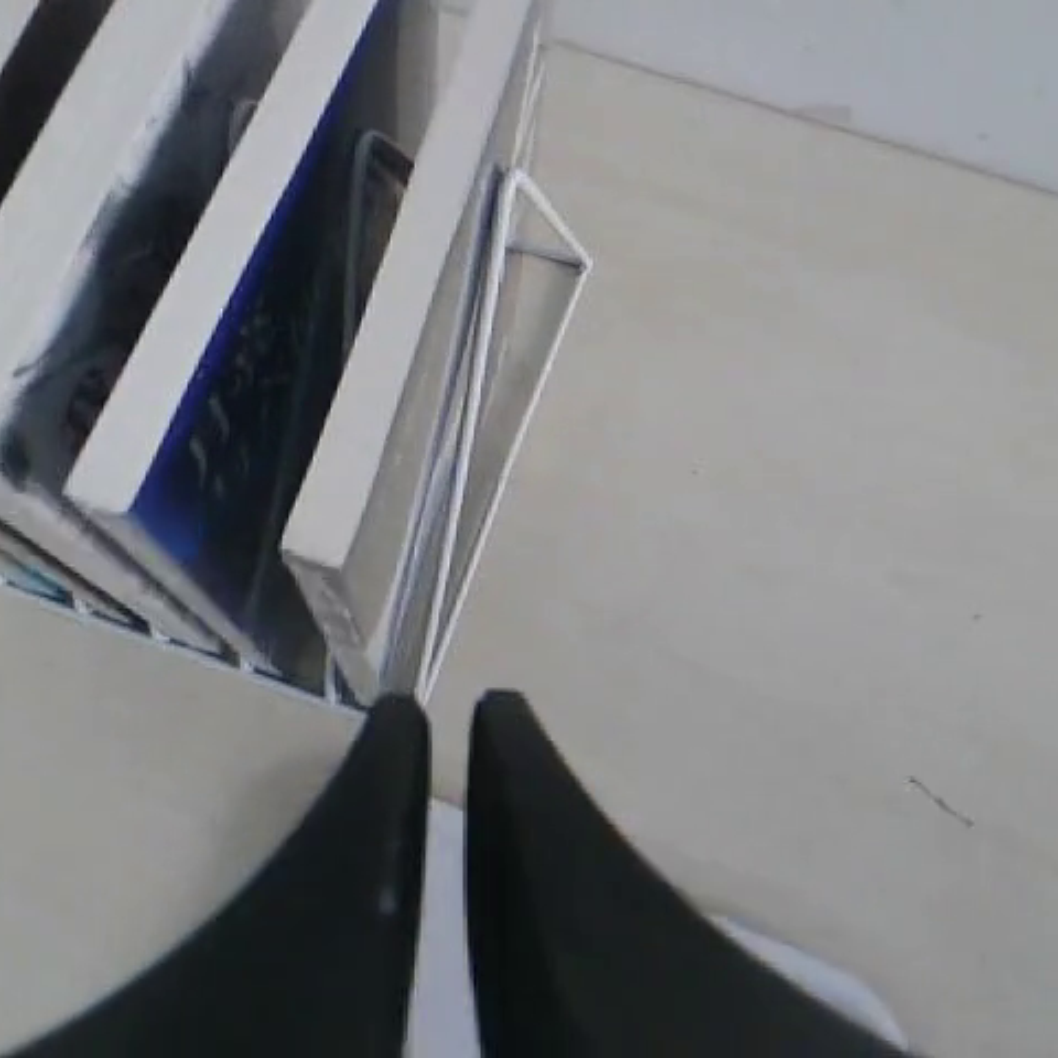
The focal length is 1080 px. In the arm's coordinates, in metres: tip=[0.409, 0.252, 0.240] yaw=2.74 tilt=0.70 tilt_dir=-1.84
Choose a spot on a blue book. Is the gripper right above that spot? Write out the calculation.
Blue book: pixel (276, 364)
Going straight down, the gripper lands at: (520, 833)
Error right in the image: about -0.047 m
Error up in the image: about 0.090 m
Image right, in the arm's axes = (cos(yaw), sin(yaw)) = (cos(2.74), sin(2.74)) = (-0.920, 0.391)
Image up, in the arm's axes = (-sin(yaw), cos(yaw)) = (-0.391, -0.920)
Move = error right * image right + error up * image up = -0.047 * (-0.920, 0.391) + 0.090 * (-0.391, -0.920) = (0.008, -0.101) m
New position = tip + move = (0.409, 0.252) + (0.008, -0.101) = (0.417, 0.151) m
Distance to move = sqrt(0.008^2 + (-0.101)^2) = 0.101 m
Lined up (within 0.02 m)? 0.101 >= 0.02, so no
